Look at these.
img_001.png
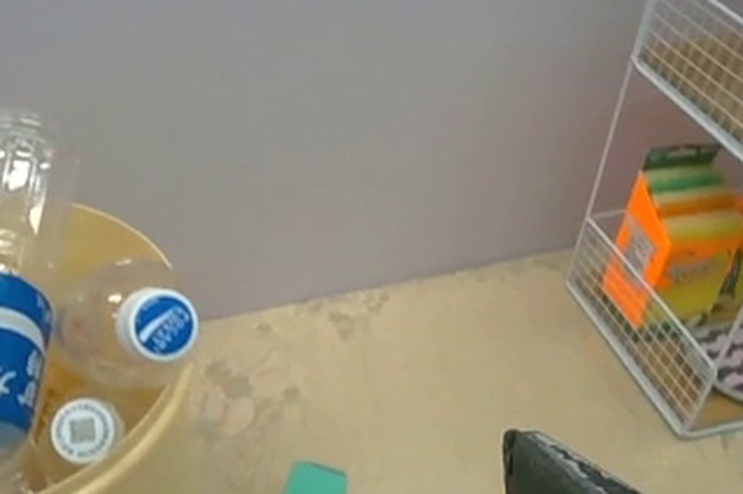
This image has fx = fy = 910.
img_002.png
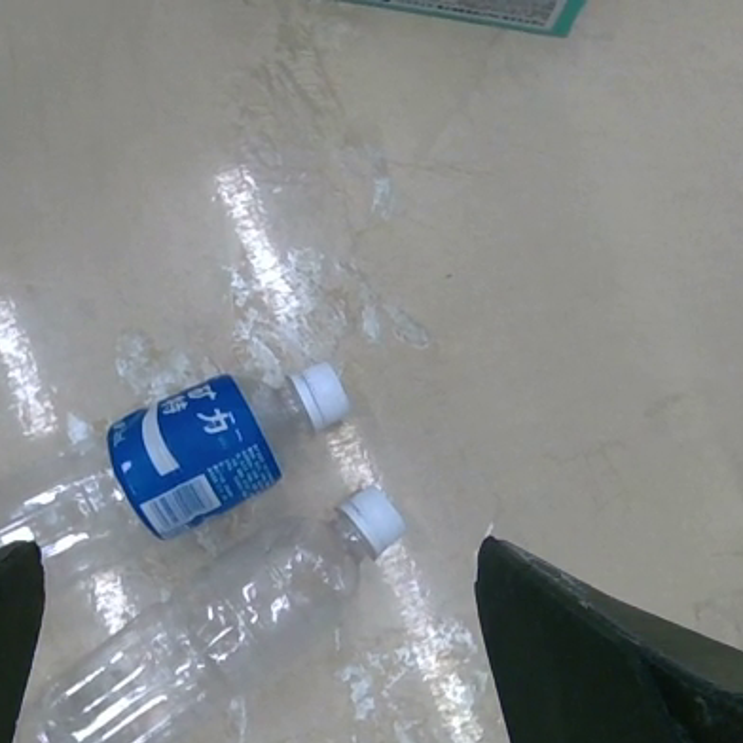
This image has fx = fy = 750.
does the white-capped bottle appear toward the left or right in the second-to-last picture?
left
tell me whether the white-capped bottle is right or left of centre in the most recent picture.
left
